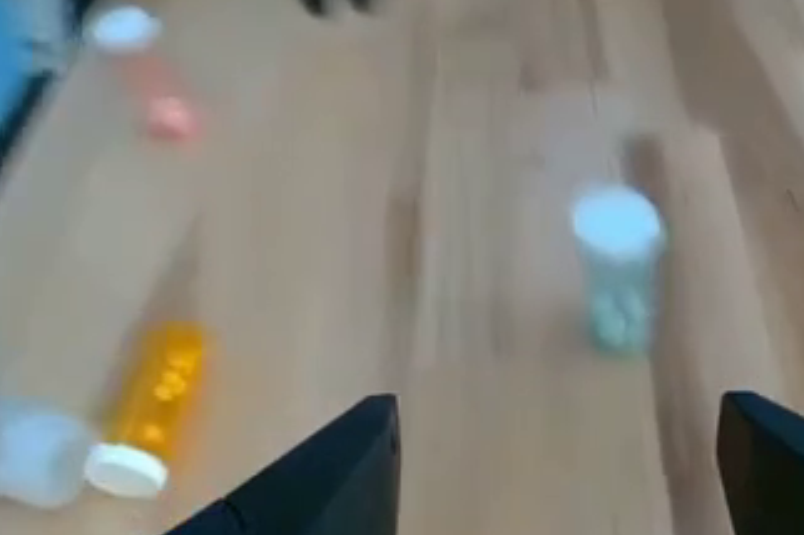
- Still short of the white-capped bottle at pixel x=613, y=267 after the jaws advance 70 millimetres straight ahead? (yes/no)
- Yes.
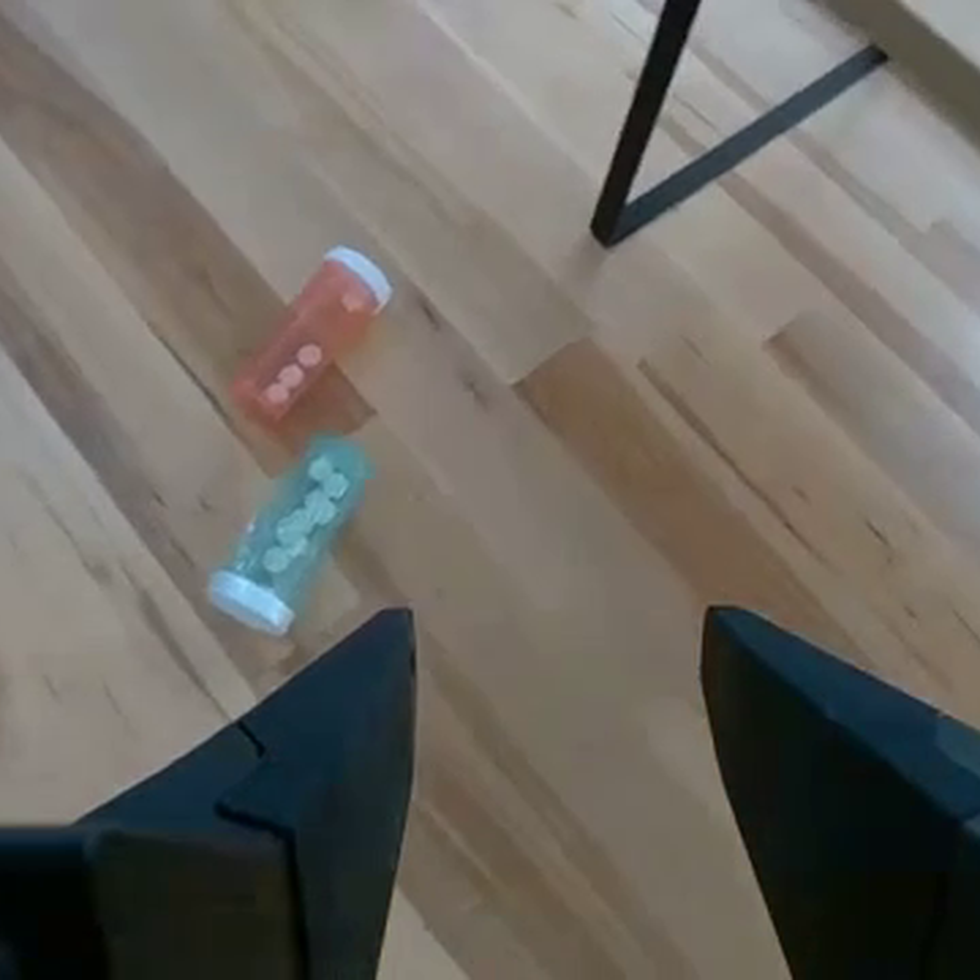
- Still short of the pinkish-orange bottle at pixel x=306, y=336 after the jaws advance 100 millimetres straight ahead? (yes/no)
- Yes.
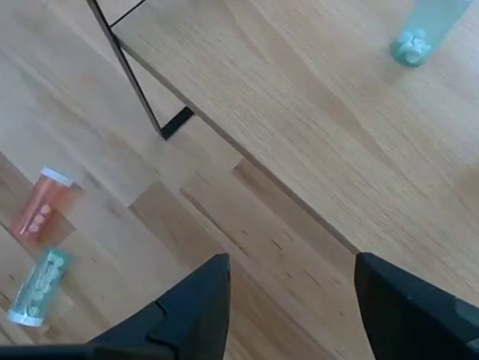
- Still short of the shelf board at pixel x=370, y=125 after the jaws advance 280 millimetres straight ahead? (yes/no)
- No.
